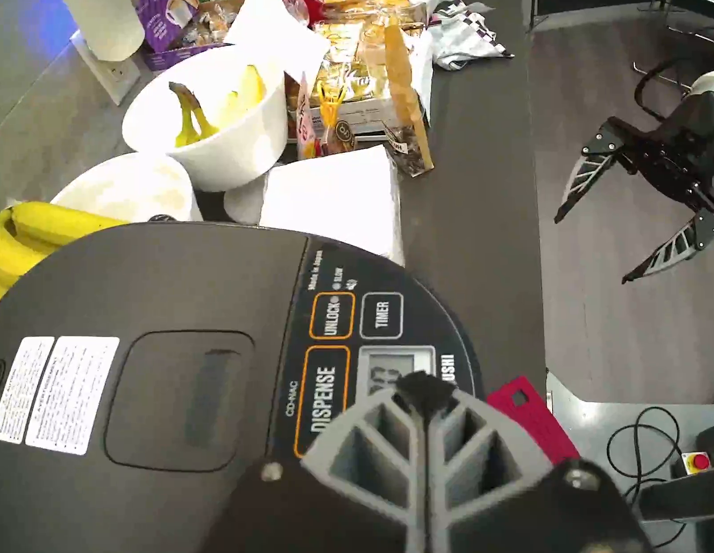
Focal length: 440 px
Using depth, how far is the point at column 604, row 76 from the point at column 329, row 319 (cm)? 230.2 cm
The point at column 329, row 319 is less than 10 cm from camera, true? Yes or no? no
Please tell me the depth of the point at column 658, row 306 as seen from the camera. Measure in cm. 127.1 cm
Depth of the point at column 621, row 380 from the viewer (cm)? 118.8 cm
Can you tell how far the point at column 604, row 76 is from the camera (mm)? 1873 mm
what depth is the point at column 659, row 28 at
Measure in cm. 199.3 cm
